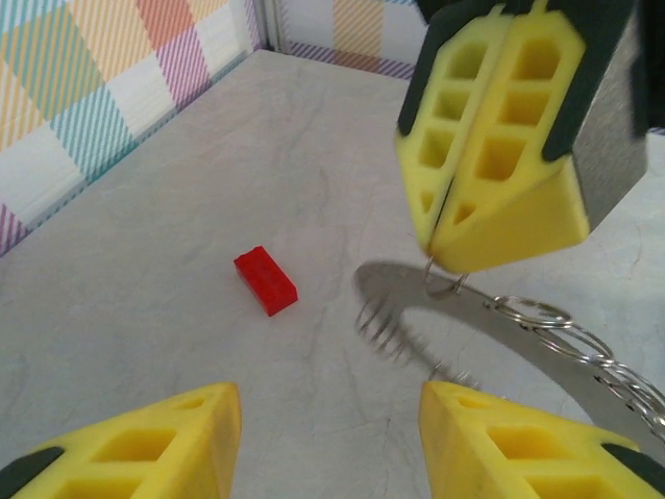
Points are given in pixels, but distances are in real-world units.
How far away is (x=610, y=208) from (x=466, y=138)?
43 mm

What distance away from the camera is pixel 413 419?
1.018 feet

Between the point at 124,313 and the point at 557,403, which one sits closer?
the point at 557,403

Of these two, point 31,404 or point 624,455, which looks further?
point 31,404

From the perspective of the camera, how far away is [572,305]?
369mm

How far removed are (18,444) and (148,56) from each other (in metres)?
0.46

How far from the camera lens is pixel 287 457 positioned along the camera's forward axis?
29.5cm

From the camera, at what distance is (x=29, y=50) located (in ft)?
1.32

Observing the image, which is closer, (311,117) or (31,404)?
(31,404)

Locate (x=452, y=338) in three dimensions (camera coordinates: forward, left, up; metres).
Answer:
(0.352, -0.103, -0.076)

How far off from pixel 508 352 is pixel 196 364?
0.26m

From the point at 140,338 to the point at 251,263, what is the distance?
118mm

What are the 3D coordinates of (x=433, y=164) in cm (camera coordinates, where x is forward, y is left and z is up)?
(11.6, -2.8, 2.4)

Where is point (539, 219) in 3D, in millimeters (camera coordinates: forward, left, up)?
(96, -49, 7)

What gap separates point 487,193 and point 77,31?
0.52 meters

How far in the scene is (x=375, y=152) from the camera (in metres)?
0.51

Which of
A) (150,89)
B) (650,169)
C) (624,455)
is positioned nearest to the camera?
(624,455)

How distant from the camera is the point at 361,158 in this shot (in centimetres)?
50.6

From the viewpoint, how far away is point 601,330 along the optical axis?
353 millimetres

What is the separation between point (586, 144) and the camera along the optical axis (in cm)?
8.7

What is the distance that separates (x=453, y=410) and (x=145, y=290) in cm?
37.4

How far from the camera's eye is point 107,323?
36.7cm

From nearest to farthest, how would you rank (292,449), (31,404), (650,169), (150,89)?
(292,449) → (31,404) → (650,169) → (150,89)
